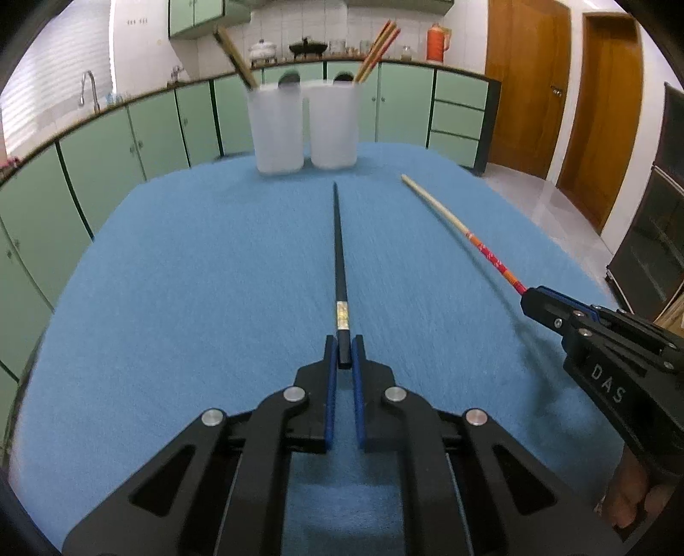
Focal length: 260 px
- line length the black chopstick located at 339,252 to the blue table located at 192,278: 121 mm
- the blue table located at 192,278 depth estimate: 189 mm
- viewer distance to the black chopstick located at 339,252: 195 mm
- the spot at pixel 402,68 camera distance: 1268 mm
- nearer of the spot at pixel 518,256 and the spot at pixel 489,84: the spot at pixel 518,256
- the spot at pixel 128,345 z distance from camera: 139 mm
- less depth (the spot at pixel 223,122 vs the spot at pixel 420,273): the spot at pixel 420,273
